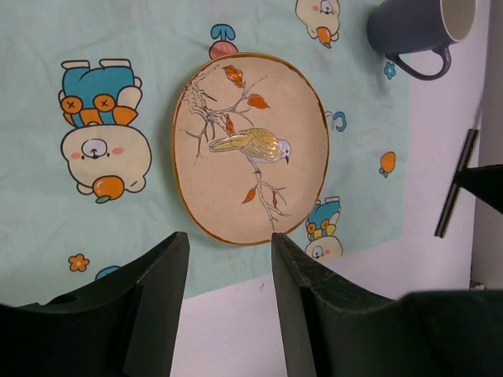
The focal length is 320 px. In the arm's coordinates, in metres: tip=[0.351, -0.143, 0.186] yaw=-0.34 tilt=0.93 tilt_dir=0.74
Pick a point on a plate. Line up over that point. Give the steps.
Plate: at (250, 131)
Going straight down, the gripper lands at: (134, 206)
Gap right in the image ≈ 0.122 m
Gap up in the image ≈ 0.072 m
Image right, in the arm's axes = (cos(yaw), sin(yaw)) = (cos(-0.34), sin(-0.34)) = (0.943, -0.333)
Image up, in the arm's axes = (-sin(yaw), cos(yaw)) = (0.333, 0.943)
Move = gap right × image right + gap up × image up = 0.122 × (0.943, -0.333) + 0.072 × (0.333, 0.943) = (0.139, 0.027) m
New position = tip + move = (0.351, -0.143) + (0.139, 0.027) = (0.490, -0.116) m
Distance to move = √(0.139² + 0.027²) = 0.142 m
Lined up already (within 0.02 m)? 0.142 ≥ 0.02, so no
